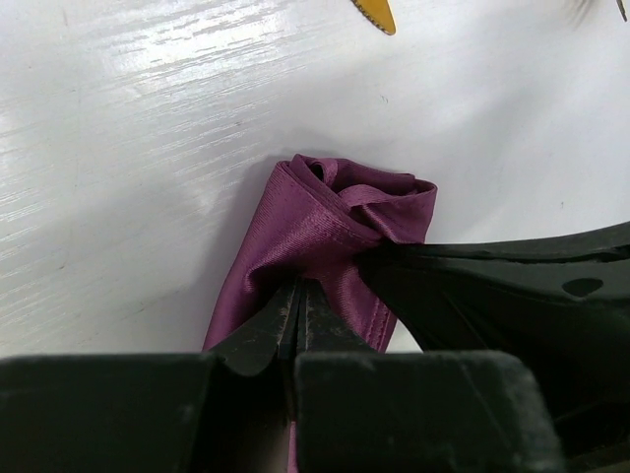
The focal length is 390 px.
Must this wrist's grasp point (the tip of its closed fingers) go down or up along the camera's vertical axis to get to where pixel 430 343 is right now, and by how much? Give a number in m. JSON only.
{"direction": "down", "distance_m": 0.022}

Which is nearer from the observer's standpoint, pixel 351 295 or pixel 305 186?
pixel 305 186

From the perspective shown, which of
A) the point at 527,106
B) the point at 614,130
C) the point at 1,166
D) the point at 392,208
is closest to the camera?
the point at 1,166

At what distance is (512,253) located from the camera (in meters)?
0.122

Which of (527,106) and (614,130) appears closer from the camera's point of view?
(527,106)

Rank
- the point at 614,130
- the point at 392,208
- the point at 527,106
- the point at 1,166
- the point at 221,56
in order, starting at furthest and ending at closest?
the point at 614,130
the point at 527,106
the point at 392,208
the point at 221,56
the point at 1,166

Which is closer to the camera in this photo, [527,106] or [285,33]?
[285,33]

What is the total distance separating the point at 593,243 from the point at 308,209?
0.280ft

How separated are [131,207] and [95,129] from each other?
0.079 feet

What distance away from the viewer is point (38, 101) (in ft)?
0.322

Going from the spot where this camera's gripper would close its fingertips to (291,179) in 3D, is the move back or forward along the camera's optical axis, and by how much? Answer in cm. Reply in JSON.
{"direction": "back", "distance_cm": 2.7}

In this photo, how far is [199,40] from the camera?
0.114 meters

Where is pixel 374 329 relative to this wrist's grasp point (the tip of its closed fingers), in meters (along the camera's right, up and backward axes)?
(0.031, -0.023, -0.022)

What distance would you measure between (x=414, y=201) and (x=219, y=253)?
77mm

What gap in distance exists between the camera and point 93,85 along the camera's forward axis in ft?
0.338

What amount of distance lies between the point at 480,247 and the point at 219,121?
9.7 centimetres

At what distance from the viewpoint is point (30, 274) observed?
109 millimetres

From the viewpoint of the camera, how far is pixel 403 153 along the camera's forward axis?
170 mm

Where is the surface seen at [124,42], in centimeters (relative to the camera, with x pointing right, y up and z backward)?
(-5.3, 5.4, -10.4)

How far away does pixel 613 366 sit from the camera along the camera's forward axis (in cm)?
9.5

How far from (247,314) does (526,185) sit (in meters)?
0.187

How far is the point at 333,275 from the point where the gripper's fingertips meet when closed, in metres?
0.012

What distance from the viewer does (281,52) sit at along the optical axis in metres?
0.128

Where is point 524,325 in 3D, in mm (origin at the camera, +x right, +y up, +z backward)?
(61, -25, -114)

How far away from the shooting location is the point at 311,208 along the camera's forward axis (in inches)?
4.84

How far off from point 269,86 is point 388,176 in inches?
2.33

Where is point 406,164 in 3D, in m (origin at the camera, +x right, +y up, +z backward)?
(0.040, 0.035, -0.173)
